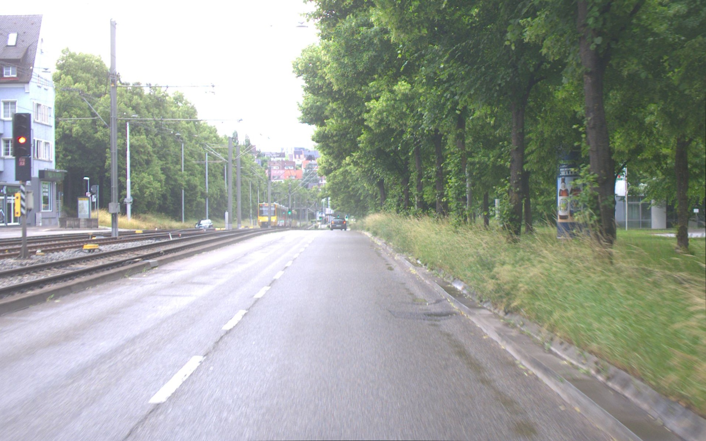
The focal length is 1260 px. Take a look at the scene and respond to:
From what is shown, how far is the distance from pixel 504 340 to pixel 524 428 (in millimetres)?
5491

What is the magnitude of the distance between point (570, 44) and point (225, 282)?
30.4 ft

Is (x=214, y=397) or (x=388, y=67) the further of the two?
(x=388, y=67)

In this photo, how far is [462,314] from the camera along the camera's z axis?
19108 mm

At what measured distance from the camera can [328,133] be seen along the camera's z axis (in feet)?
214

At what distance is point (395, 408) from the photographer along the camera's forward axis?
9800 millimetres

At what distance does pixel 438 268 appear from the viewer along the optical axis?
28435 millimetres

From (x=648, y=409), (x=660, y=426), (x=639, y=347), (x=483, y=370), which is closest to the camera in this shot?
(x=660, y=426)

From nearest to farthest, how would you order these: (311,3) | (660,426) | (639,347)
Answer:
(660,426), (639,347), (311,3)

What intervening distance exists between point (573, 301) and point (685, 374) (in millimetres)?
4563

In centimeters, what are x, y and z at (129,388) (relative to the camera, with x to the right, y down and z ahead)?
(-188, 146, 1071)

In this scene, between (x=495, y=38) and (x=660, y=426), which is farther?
(x=495, y=38)

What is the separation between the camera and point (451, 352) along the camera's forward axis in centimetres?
1376

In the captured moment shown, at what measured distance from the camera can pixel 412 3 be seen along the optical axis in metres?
20.1

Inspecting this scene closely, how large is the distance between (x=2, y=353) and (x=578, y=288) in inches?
237

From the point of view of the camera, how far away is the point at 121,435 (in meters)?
8.48

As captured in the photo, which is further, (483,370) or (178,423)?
(483,370)

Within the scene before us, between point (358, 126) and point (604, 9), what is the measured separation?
42918 millimetres

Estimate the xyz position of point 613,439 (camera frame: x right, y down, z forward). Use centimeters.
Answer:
(177, 150, 850)

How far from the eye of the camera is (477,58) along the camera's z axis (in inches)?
1081

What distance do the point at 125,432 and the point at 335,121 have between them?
49.0 meters

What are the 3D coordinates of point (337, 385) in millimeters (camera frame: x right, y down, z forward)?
(-113, 1485, 11122)

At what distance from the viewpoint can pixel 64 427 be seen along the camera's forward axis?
8809 millimetres
